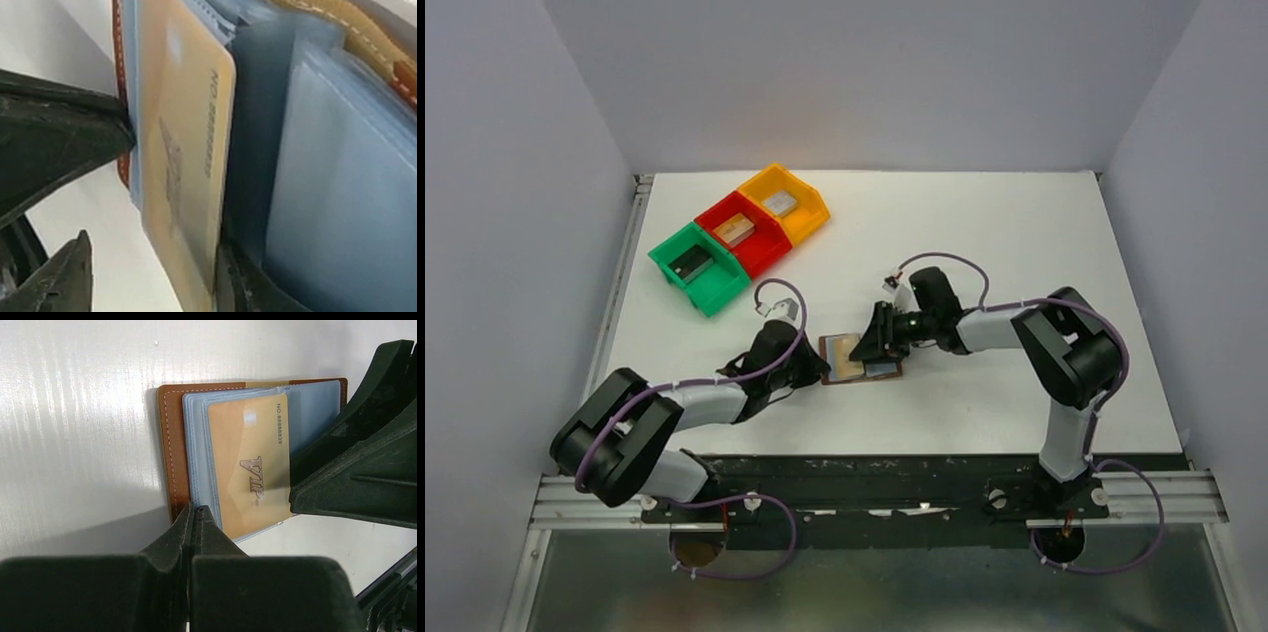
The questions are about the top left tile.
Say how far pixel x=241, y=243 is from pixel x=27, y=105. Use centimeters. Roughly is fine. Around 8 centimeters.
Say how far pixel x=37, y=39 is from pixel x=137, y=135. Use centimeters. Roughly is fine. Around 11 centimeters.
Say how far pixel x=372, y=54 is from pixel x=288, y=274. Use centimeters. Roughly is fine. Around 5 centimeters.
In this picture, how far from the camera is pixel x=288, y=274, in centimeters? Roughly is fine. Pixel x=288, y=274 sits about 12 centimeters away.
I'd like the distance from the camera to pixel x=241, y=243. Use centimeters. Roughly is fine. Somewhere near 14 centimeters.
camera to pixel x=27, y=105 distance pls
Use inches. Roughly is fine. I'd estimate 7 inches.
